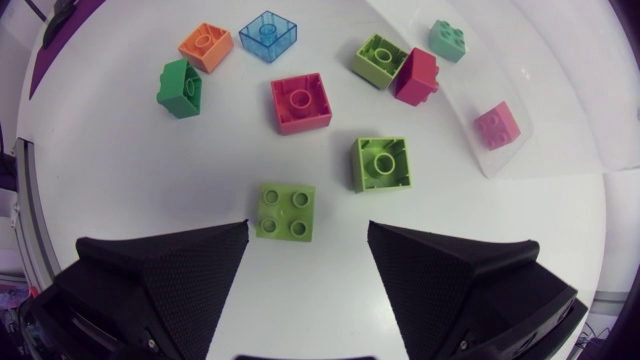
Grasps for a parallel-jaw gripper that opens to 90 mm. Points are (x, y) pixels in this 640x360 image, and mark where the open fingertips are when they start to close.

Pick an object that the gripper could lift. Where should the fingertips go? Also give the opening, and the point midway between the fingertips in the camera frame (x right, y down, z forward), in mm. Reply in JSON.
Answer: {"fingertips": [[260, 118], [338, 102]], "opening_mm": 54, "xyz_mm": [-7, -39, 149]}

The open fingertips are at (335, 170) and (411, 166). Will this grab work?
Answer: Yes

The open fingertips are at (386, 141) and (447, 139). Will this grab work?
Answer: No

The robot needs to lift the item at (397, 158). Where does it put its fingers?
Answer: [[314, 178], [426, 163]]

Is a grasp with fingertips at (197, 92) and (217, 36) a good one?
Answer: No

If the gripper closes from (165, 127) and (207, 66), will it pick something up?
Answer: Yes

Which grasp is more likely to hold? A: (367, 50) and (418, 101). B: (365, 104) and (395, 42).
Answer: B

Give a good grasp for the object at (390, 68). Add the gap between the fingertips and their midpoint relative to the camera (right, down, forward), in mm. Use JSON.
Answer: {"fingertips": [[353, 48], [434, 101]], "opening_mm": 76, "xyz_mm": [65, -73, 157]}

